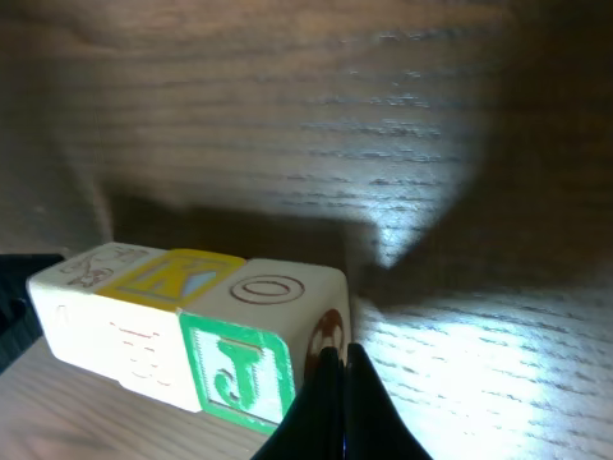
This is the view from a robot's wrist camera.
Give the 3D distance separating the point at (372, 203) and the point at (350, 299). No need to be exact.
3 centimetres
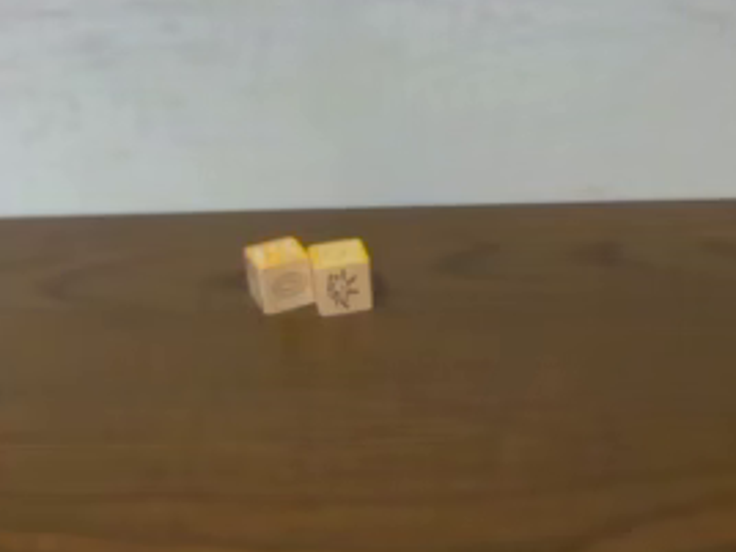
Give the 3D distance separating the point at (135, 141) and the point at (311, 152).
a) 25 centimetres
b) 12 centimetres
b
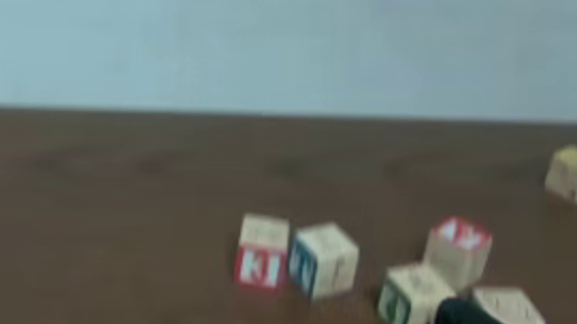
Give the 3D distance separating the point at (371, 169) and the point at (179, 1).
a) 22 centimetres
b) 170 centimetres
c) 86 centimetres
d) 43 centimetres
a
